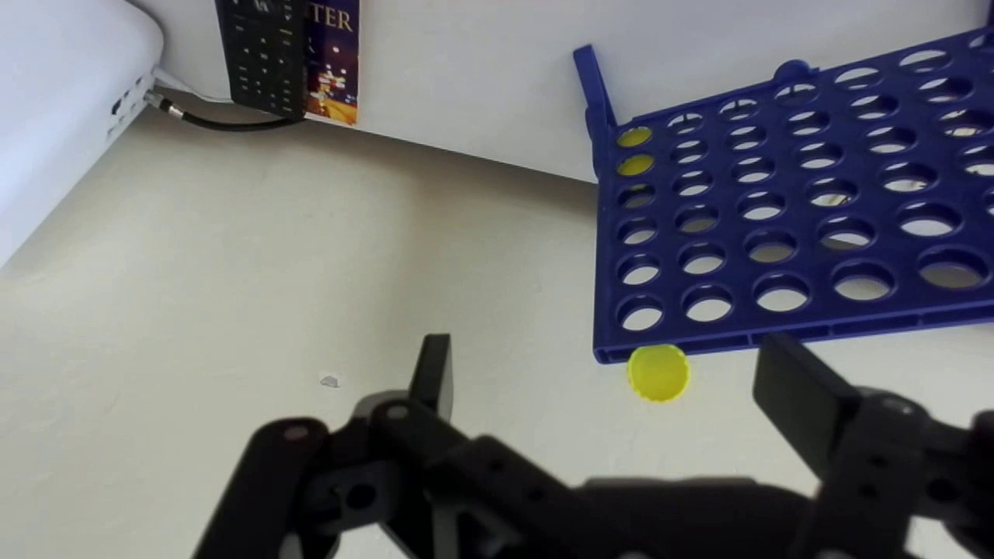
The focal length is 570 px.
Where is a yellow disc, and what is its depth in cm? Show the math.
Location: (659, 375)
Endpoints: (627, 374), (689, 374)
Span in the image = 689 − 627 = 62 px
Physical span ≈ 3.1 cm
Distance from the camera = focal length × physical span / span in the image = 570 × 3.1 / 62 = 28.5 cm
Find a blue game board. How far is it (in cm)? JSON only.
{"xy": [796, 203], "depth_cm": 30.7}
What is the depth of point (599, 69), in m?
0.43
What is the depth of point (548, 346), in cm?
47.4
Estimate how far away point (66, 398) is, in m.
0.37
